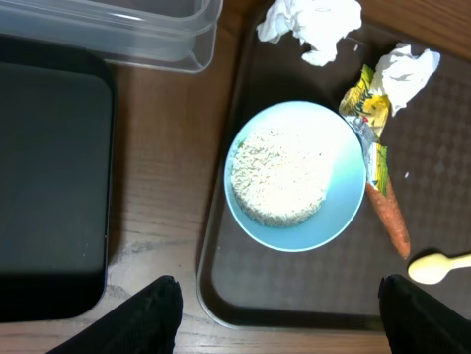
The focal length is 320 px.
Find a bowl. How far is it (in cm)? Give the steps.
Pixel: (313, 119)
Edge pixels: (295, 101), (295, 251)
Size in pixels = 251 − 101 = 150 px
Real size ≈ 12.0 cm
Distance = focal length × real size ÷ size in pixels = 320 × 12.0 ÷ 150 = 25.6 cm
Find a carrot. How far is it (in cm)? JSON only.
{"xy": [384, 203], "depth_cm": 30.9}
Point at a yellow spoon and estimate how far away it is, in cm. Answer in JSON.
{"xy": [428, 270], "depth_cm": 35.0}
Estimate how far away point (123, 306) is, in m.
0.074
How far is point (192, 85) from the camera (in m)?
0.271
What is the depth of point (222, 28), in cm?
27.4
